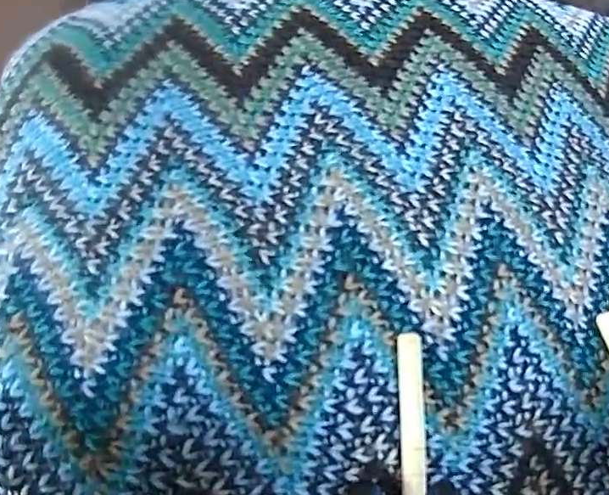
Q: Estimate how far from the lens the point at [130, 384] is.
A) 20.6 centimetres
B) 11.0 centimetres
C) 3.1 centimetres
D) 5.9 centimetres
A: B
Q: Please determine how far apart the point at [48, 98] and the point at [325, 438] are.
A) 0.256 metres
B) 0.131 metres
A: B
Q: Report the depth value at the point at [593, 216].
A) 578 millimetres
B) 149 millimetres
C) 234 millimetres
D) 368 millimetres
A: B
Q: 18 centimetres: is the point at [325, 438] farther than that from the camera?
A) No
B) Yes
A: A
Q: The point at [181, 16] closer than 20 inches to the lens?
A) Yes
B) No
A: A
